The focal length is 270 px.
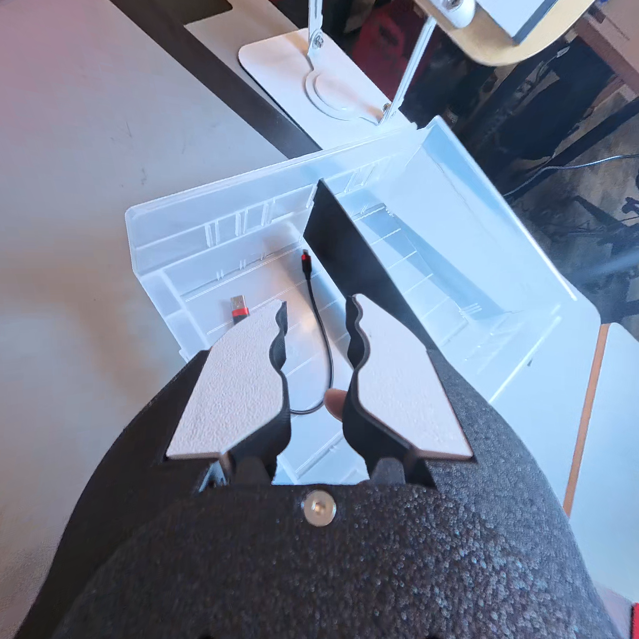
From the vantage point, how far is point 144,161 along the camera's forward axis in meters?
0.26

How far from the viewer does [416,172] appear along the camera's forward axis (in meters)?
0.29

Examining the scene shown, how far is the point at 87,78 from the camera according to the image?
0.27 metres

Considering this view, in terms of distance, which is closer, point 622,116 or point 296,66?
point 296,66

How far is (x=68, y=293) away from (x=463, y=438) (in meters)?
0.28

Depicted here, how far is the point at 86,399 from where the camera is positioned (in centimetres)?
19.5

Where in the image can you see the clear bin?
[207, 221]

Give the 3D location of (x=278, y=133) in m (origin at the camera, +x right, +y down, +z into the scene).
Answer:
(-0.049, -0.224, 0.322)

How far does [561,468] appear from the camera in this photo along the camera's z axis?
30.7cm

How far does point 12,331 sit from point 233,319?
152mm

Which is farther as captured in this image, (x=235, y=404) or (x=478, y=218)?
(x=478, y=218)

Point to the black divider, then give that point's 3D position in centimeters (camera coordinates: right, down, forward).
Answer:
[349,263], at (2.6, -5.0, 23.7)

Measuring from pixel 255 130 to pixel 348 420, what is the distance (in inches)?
13.88

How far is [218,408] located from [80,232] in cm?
25.0

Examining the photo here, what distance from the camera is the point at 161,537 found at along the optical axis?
0.05 metres

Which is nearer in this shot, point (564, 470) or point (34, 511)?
point (34, 511)

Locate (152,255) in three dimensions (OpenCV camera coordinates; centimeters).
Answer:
(-10.8, -4.1, 17.3)

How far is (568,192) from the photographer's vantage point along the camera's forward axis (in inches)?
74.94

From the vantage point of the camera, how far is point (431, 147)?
10.46 inches
